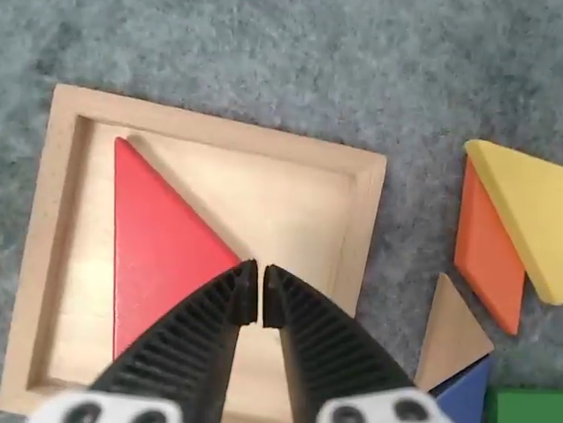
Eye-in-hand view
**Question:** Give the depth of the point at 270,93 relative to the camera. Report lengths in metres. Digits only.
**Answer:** 0.151

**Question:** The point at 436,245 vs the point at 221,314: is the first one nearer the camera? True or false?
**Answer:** false

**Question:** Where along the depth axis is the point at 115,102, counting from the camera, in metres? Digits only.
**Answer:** 0.140

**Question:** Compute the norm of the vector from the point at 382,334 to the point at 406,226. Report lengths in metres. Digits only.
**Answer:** 0.042

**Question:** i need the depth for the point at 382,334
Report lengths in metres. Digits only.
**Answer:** 0.156

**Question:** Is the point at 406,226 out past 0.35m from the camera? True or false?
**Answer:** false

